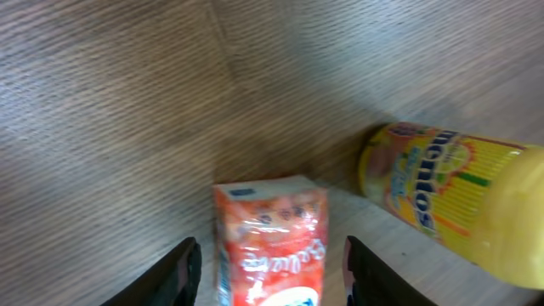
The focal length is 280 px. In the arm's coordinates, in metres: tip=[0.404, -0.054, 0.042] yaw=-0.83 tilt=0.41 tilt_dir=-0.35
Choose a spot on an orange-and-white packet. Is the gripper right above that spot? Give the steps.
Orange-and-white packet: at (273, 215)
Where the gripper would land: (249, 217)
Offset right in the picture ≈ 0.011 m
Offset up in the picture ≈ 0.000 m
Picture right, in the arm's axes = (cos(yaw), sin(yaw)) = (cos(-0.83), sin(-0.83)) = (0.675, -0.738)
Picture up, in the arm's axes = (-sin(yaw), cos(yaw)) = (0.738, 0.675)
Move = offset right × picture right + offset up × picture up = 0.011 × (0.675, -0.738) + 0.000 × (0.738, 0.675) = (0.007, -0.008) m
Goal = tip + move = (0.404, -0.054) + (0.007, -0.008) = (0.411, -0.062) m
Length of the move = √(0.007² + (-0.008)²) = 0.011 m
Lined up (within 0.02 m)? 0.011 < 0.02, so yes
